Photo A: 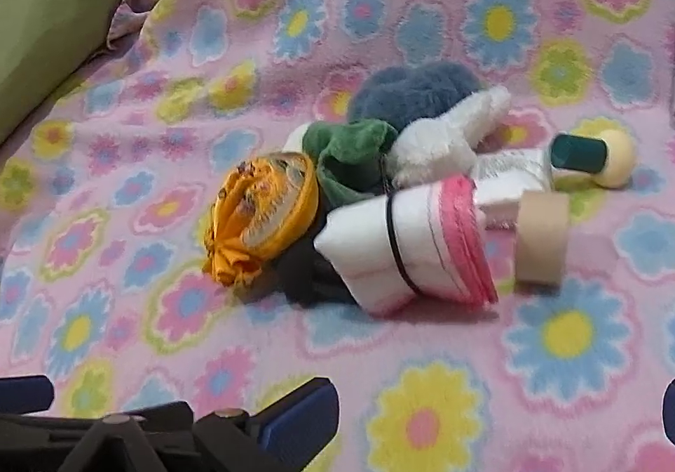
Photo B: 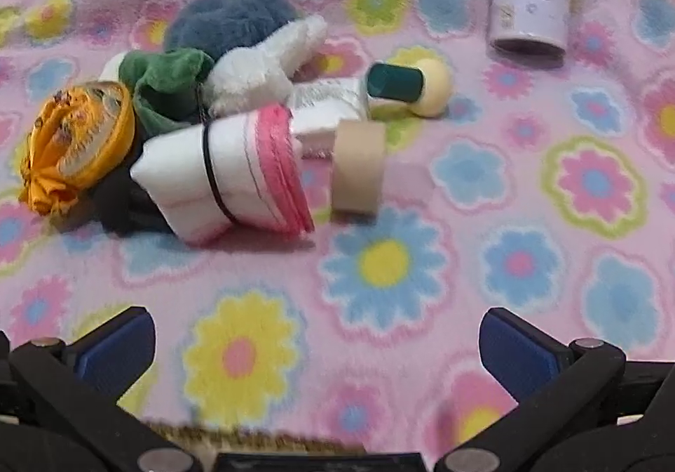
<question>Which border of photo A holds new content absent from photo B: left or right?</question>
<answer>Left.</answer>
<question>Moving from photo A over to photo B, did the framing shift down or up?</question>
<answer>Down.</answer>
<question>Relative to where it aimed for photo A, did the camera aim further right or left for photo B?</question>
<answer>Right.</answer>
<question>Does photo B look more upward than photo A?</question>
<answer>No.</answer>
